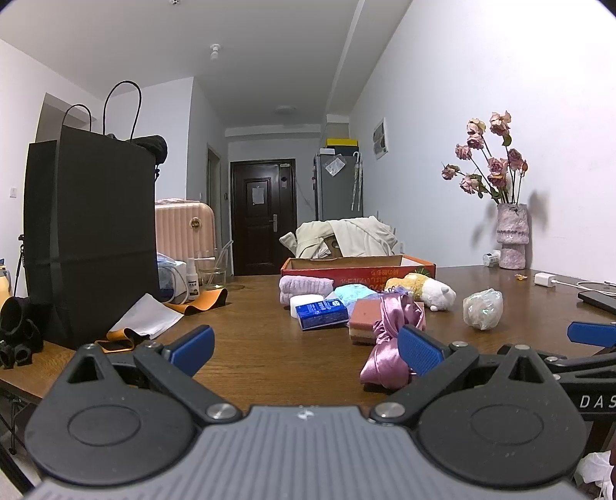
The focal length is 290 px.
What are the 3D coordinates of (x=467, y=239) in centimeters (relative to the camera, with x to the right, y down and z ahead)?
(81.7, -9.3, 130.5)

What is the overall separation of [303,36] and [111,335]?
2808 mm

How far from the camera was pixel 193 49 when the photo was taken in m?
2.126

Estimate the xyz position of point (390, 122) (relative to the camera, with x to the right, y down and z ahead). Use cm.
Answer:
(72.7, -117.8, 224.1)

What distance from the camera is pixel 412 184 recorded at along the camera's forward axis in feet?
6.413

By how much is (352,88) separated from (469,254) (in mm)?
2652

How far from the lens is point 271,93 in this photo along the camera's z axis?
11.004ft

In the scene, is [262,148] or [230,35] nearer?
[230,35]

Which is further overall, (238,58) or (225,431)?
(238,58)

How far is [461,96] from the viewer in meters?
1.149

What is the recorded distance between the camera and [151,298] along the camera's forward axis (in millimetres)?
481

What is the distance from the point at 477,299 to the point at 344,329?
0.205 meters

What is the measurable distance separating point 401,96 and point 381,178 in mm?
873

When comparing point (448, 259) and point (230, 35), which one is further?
point (230, 35)

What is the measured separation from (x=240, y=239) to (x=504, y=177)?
15.302 feet

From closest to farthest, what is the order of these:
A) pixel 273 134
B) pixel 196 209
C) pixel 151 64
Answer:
1. pixel 196 209
2. pixel 151 64
3. pixel 273 134

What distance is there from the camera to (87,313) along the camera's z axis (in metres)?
0.327

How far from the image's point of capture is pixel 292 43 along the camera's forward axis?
220.9cm

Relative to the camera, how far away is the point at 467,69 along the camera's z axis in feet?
3.391

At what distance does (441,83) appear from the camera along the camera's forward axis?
4.307 ft

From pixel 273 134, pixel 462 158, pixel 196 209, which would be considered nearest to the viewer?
pixel 196 209

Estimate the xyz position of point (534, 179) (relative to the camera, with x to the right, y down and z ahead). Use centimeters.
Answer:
(83.4, -28.6, 78.0)

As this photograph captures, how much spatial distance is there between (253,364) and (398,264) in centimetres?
58.4
